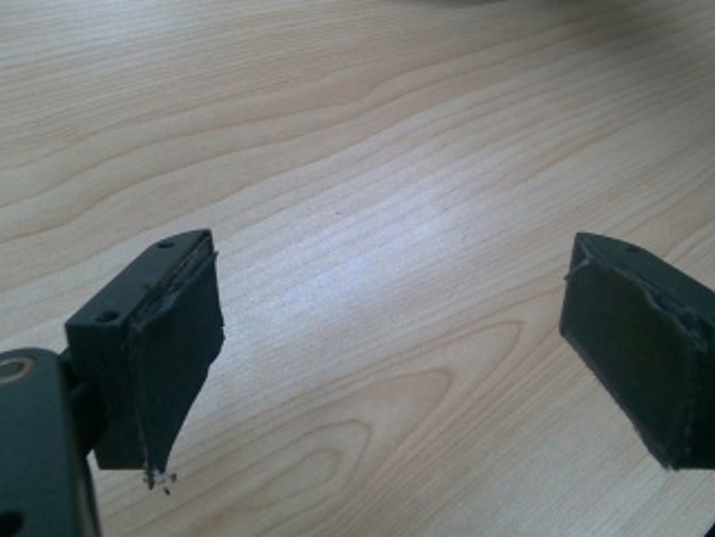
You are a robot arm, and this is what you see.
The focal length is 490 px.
The scene depth at pixel 41,30 is 193 mm.
Pixel 655,124 has a depth from the camera of 276 mm.
distance from pixel 331,336 to pixel 425,390 is roughly 39 mm
The camera's distance to pixel 316,162 comes out to 202 mm.
Relative to the camera, pixel 141,59 sits at a depth of 201 mm.
Measured in 3D, the distance from pixel 655,124 to pixel 141,59 is 272 mm.
